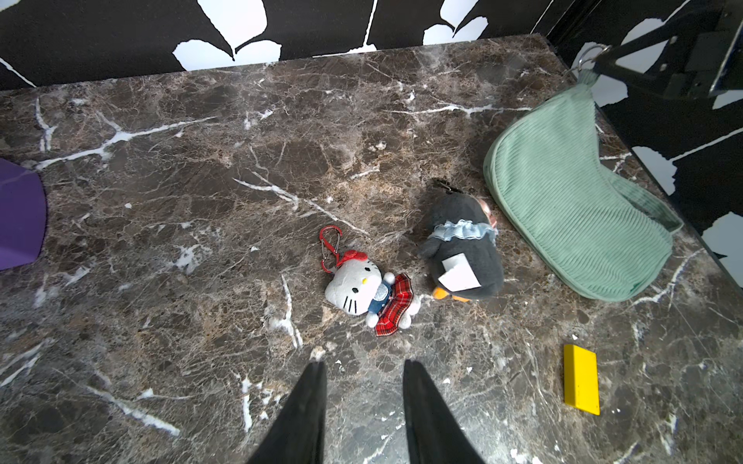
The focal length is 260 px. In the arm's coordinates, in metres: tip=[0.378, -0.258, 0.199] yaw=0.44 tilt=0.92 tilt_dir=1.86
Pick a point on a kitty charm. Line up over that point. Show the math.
Kitty charm: at (357, 290)
Where the gripper would land: (329, 360)
Gap right in the image: about 0.020 m
Gap up in the image: about 0.057 m
Image right, in the arm's axes = (cos(yaw), sin(yaw)) = (cos(0.44), sin(0.44)) = (0.905, 0.426)
Image up, in the arm's axes = (-sin(yaw), cos(yaw)) = (-0.426, 0.905)
Move = gap right * image right + gap up * image up = 0.020 * (0.905, 0.426) + 0.057 * (-0.426, 0.905) = (-0.006, 0.060) m
Goal = tip + move = (0.378, -0.258) + (-0.006, 0.060) = (0.372, -0.198) m
Length of the move = sqrt((-0.006)^2 + 0.060^2) = 0.060 m
Lined up before moving (within 0.02 m)? 0.060 >= 0.02, so no
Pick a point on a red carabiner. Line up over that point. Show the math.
Red carabiner: at (331, 226)
Where the gripper would land: (329, 360)
Gap right in the image: about -0.006 m
Gap up in the image: about 0.134 m
Image right, in the arm's axes = (cos(yaw), sin(yaw)) = (cos(0.44), sin(0.44)) = (0.905, 0.426)
Image up, in the arm's axes = (-sin(yaw), cos(yaw)) = (-0.426, 0.905)
Move = gap right * image right + gap up * image up = -0.006 * (0.905, 0.426) + 0.134 * (-0.426, 0.905) = (-0.063, 0.119) m
Goal = tip + move = (0.378, -0.258) + (-0.063, 0.119) = (0.315, -0.139) m
Length of the move = sqrt((-0.063)^2 + 0.119^2) = 0.135 m
Lined up before moving (within 0.02 m)? 0.135 >= 0.02, so no
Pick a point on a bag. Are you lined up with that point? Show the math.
Bag: at (594, 224)
Where the gripper would land: (329, 360)
Gap right in the image: about 0.375 m
Gap up in the image: about 0.165 m
Image right, in the arm's axes = (cos(yaw), sin(yaw)) = (cos(0.44), sin(0.44)) = (0.905, 0.426)
Image up, in the arm's axes = (-sin(yaw), cos(yaw)) = (-0.426, 0.905)
Move = gap right * image right + gap up * image up = 0.375 * (0.905, 0.426) + 0.165 * (-0.426, 0.905) = (0.269, 0.309) m
Goal = tip + move = (0.378, -0.258) + (0.269, 0.309) = (0.647, 0.051) m
Length of the move = sqrt(0.269^2 + 0.309^2) = 0.410 m
Lined up (within 0.02 m)? 0.410 >= 0.02, so no
